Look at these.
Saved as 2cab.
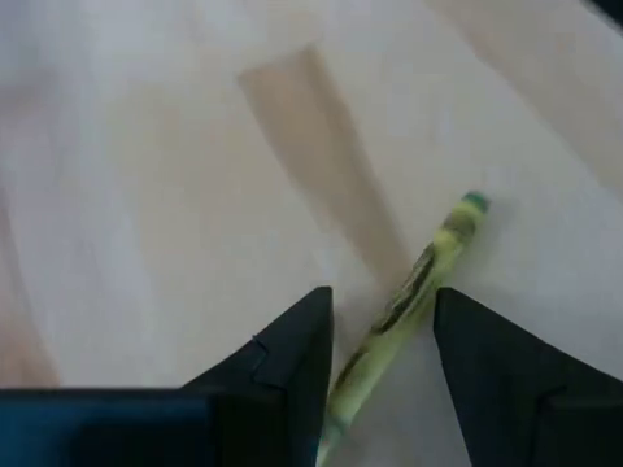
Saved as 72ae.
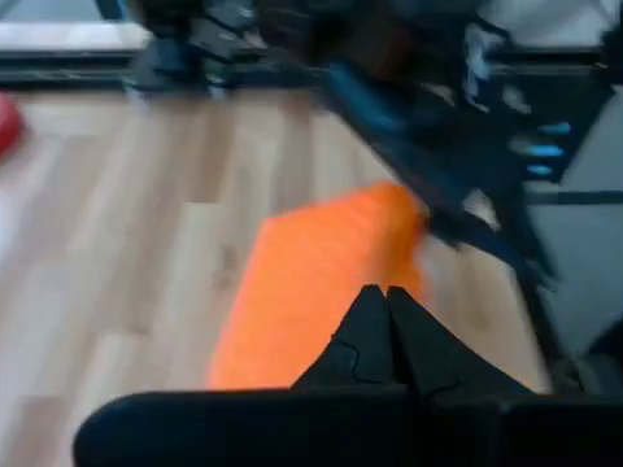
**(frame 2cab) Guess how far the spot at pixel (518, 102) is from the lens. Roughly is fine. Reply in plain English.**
Roughly 119 mm.

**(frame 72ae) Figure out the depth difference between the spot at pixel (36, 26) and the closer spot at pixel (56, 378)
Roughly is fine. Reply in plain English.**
My estimate is 353 mm.

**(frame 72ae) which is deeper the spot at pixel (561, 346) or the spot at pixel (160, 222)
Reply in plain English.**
That would be the spot at pixel (160, 222).

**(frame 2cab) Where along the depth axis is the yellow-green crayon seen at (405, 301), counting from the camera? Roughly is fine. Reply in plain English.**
Approximately 97 mm.

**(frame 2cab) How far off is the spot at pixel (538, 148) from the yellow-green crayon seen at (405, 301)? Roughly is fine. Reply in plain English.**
Roughly 59 mm in a straight line.

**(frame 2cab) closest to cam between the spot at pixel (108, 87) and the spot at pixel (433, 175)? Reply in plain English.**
The spot at pixel (433, 175) is nearer.

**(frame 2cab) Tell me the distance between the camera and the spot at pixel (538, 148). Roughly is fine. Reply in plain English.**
Roughly 112 mm.

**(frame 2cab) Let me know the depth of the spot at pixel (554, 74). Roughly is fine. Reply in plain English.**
Maybe 122 mm.

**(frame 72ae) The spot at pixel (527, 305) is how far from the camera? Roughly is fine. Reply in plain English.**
Roughly 355 mm.

